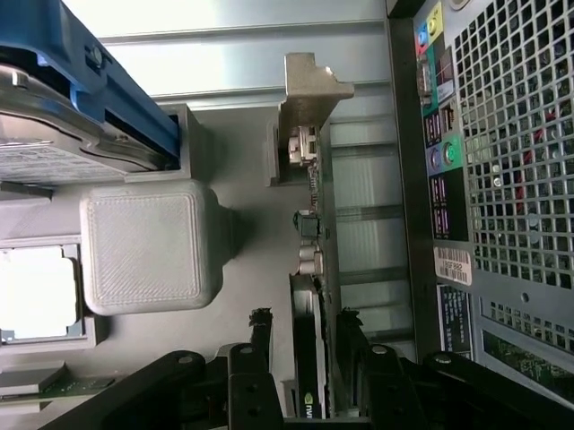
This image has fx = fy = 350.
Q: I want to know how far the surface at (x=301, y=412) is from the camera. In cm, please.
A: 14.3 cm.
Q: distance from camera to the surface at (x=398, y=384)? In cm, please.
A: 8.5 cm.
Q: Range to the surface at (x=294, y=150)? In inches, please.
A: 6.2 in.
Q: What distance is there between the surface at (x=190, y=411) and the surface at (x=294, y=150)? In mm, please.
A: 109 mm.
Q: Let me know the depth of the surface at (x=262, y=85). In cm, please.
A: 22.2 cm.
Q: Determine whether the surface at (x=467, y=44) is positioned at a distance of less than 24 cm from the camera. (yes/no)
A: Yes.
